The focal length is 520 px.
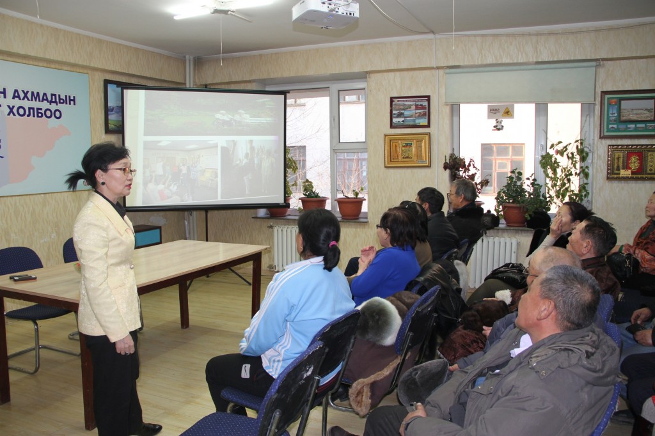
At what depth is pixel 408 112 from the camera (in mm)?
5652

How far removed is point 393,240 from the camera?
118 inches

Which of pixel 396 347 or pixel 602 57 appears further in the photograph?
pixel 602 57

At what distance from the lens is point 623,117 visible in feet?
16.1

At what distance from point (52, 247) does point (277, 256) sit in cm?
248

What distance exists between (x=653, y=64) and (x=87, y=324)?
16.8 feet

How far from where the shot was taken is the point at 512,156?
5609mm

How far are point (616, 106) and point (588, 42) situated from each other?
0.66m

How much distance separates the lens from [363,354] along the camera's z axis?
243 centimetres

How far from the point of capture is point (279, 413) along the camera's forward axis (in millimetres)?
1690

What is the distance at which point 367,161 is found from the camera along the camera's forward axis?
5.98m

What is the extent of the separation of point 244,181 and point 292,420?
4.37 meters

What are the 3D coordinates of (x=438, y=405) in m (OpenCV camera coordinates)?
(0.41, 0.70, 1.92)

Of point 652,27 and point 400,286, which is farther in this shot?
point 652,27

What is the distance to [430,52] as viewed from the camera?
17.8ft

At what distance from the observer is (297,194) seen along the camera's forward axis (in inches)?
263

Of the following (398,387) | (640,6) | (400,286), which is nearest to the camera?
(398,387)

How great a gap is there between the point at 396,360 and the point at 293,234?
3961 millimetres

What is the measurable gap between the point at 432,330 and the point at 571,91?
10.6 feet

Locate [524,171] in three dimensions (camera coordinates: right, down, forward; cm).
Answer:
(212, -51, 559)

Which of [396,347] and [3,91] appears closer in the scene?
[396,347]

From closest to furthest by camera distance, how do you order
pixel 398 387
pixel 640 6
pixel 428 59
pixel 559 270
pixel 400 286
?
pixel 559 270, pixel 398 387, pixel 400 286, pixel 640 6, pixel 428 59

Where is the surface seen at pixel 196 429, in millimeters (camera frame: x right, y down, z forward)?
(-470, 760, 1862)
